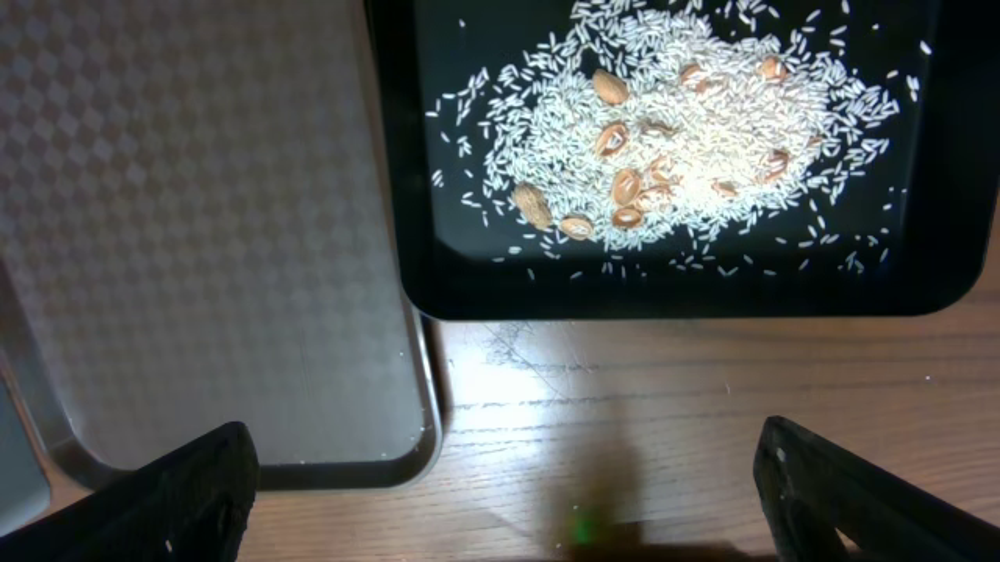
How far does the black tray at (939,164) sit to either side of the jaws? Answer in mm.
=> 213 right
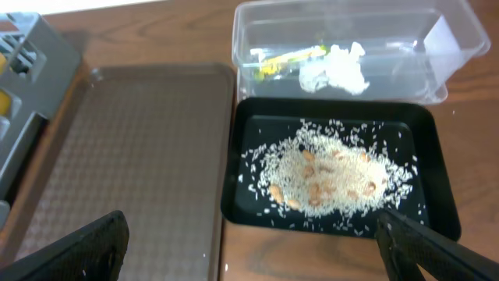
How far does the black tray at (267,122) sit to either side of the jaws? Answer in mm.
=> 31 right
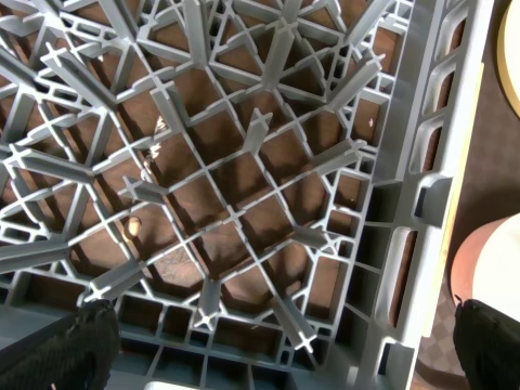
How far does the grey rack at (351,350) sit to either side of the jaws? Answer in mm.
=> 49 right
